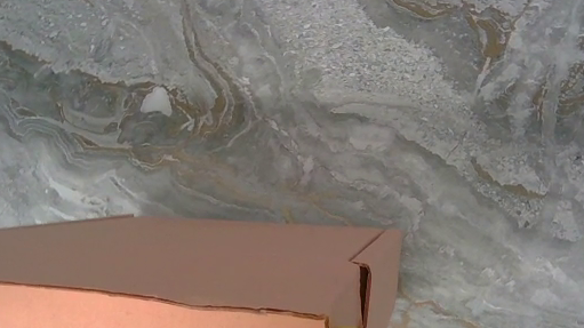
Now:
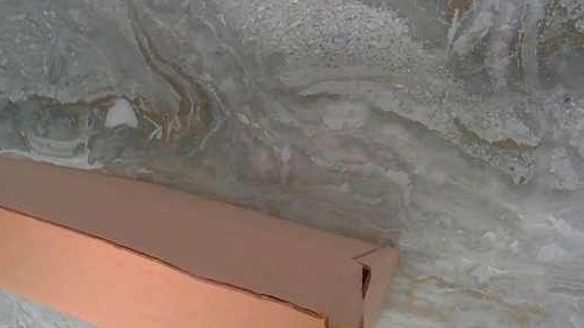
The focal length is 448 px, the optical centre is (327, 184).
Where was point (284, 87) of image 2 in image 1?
[316, 102]
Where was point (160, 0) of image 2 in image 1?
[212, 2]
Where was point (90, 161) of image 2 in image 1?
[120, 141]
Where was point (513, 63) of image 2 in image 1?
[533, 115]
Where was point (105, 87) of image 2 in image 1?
[146, 74]
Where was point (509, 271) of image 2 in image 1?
[502, 308]
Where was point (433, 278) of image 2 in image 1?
[430, 303]
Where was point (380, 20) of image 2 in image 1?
[416, 55]
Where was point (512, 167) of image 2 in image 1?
[519, 211]
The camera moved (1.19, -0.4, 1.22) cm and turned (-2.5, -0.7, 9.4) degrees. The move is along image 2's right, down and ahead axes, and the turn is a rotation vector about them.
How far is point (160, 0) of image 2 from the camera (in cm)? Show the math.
In image 1: (212, 2)
Lens distortion: small
Corrected for the turn = (212, 2) rotated by (2.5, 0.7, -9.4) degrees = (186, 1)
Disparity in x = 186 - 160 = 26 px
Pixels from centre = 186 - 327 = -141 px
Depth = (focal length · move right - pixels from centre · move ahead) / disparity = (448 · 1.19 - (-141) · 1.22) / 26 = (533.12 - (-172.02)) / 26 = 705.14 / 26 = 27.1 cm
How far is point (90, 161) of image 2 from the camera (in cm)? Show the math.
In image 1: (120, 141)
Lens distortion: small
Corrected for the turn = (120, 141) rotated by (2.5, 0.7, -9.4) degrees = (120, 156)
Disparity in x = 120 - 90 = 30 px
Pixels from centre = 120 - 327 = -207 px
Depth = (focal length · move right - pixels from centre · move ahead) / disparity = (448 · 1.19 - (-207) · 1.22) / 30 = (533.12 - (-252.54)) / 30 = 785.66 / 30 = 26.2 cm
